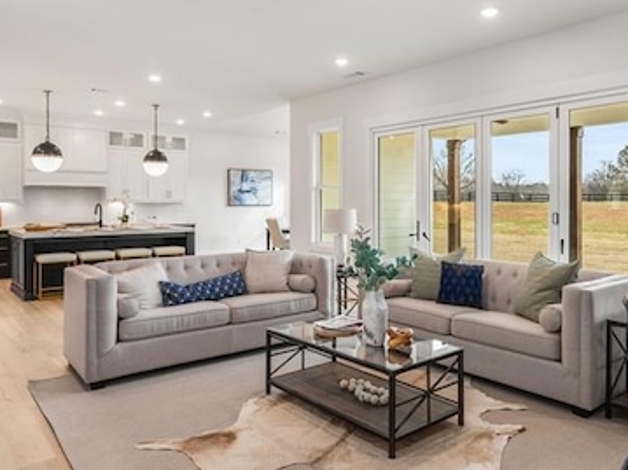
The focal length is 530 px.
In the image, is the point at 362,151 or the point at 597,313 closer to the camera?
the point at 597,313

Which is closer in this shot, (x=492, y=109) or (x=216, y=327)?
(x=216, y=327)

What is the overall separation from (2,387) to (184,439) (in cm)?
174

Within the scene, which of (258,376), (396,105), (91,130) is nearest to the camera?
(258,376)

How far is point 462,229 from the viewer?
5.71 metres

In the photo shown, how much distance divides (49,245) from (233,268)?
387 centimetres

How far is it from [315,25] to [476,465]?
12.0 feet

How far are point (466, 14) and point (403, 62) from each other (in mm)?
1536

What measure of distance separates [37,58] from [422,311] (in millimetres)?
4909

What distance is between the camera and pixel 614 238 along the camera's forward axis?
4365 millimetres

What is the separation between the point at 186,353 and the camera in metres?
4.19

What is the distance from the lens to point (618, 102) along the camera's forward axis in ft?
13.8

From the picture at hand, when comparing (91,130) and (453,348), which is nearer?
(453,348)

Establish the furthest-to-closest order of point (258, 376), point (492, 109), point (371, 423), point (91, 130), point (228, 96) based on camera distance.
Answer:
point (91, 130), point (228, 96), point (492, 109), point (258, 376), point (371, 423)

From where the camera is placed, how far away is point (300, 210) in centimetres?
785

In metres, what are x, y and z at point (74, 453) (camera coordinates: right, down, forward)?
(-1.20, 1.10, 2.92)

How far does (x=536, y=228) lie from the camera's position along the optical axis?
4.94 metres

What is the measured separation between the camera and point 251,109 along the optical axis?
8.95 m

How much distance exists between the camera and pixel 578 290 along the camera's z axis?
10.2ft

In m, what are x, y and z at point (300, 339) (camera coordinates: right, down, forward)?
(-0.07, 0.65, 3.40)

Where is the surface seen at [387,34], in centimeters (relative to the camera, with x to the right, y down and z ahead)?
(69, -186, 480)

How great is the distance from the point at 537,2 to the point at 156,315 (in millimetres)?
3769

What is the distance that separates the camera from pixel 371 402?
3.02m
